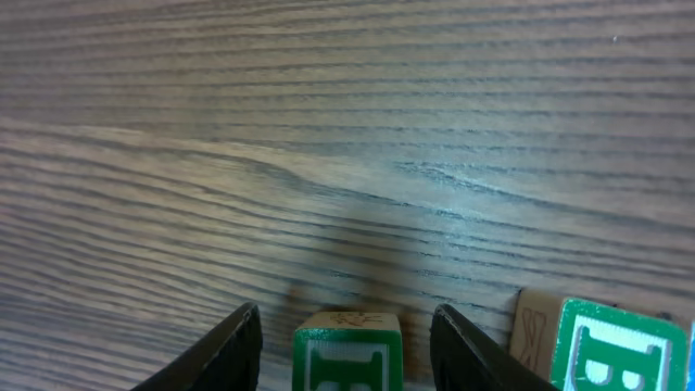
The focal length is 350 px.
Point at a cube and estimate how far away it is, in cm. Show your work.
Position in the image: (349, 345)
Edges: (294, 351), (401, 351)
Size in the image = 401 - 294 = 107 px
Physical size ≈ 2.7 cm
Depth = focal length * physical size / size in the image = 350 * 2.7 / 107 = 8.8 cm
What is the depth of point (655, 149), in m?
0.125
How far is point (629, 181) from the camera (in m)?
0.124
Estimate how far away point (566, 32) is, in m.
0.136
